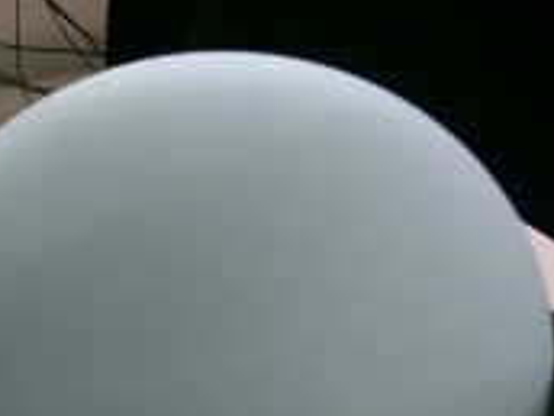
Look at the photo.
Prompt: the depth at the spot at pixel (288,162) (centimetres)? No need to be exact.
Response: about 7 cm

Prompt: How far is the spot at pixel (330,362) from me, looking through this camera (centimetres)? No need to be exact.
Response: about 7 cm

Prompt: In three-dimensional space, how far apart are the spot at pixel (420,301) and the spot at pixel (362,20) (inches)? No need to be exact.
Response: about 49 in

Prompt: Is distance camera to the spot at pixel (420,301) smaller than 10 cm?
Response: yes

